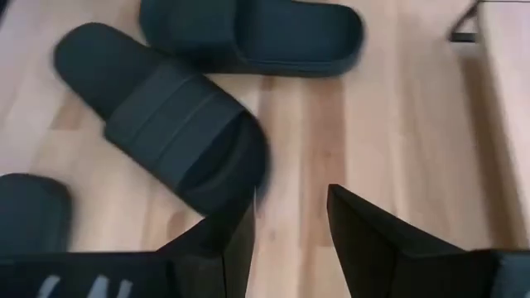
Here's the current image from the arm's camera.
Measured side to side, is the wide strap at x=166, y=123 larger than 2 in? Yes
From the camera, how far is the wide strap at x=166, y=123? About 0.203 m
